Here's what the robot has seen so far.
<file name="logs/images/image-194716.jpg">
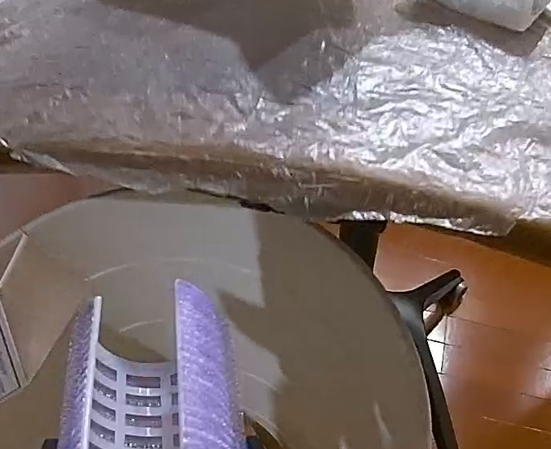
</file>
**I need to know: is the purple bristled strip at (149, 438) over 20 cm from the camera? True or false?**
False.

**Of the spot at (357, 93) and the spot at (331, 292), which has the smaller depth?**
The spot at (357, 93).

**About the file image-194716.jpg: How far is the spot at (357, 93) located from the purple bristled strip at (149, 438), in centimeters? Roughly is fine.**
11 cm.

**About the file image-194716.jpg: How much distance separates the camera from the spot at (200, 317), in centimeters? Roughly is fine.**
12 cm.

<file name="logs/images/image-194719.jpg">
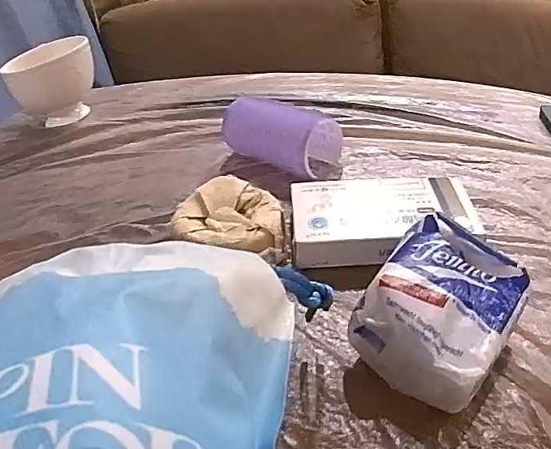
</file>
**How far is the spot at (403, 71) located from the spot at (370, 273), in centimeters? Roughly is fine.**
145 cm.

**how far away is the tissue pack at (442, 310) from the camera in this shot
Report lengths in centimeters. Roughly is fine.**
18 cm.

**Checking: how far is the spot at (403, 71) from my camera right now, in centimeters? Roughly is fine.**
153 cm.

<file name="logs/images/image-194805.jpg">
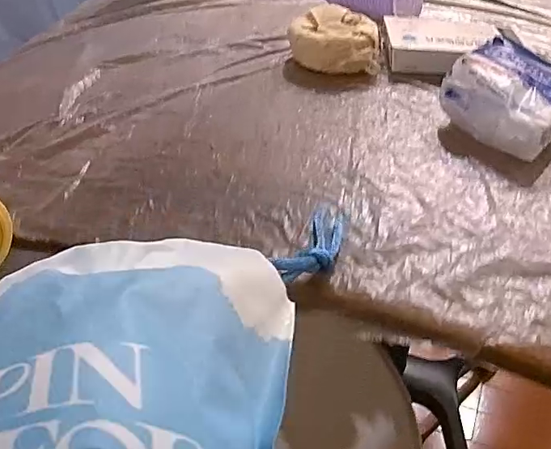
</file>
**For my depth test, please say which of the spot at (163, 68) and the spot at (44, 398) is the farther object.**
The spot at (163, 68).

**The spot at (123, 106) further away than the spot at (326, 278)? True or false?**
True.

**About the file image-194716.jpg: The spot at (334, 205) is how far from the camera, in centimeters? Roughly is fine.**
13 cm.

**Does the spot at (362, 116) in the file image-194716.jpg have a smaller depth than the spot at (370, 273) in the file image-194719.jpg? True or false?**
True.

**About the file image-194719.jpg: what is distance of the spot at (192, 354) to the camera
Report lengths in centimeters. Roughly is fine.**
9 cm.

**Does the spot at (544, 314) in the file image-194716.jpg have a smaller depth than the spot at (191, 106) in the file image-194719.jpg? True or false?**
False.

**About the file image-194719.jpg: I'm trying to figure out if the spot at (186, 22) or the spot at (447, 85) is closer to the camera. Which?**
The spot at (447, 85).

